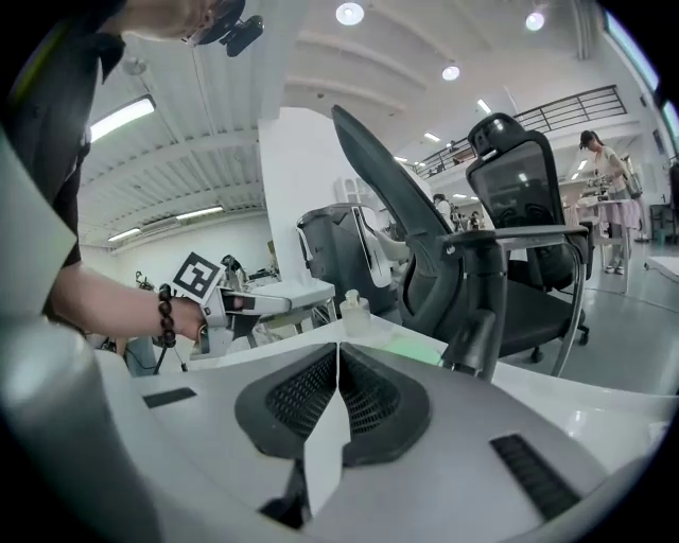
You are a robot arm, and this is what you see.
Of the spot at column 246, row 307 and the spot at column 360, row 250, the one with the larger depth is the spot at column 360, row 250.
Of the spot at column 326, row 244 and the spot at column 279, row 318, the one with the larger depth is the spot at column 326, row 244.
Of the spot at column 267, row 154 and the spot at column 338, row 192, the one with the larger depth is the spot at column 338, row 192.
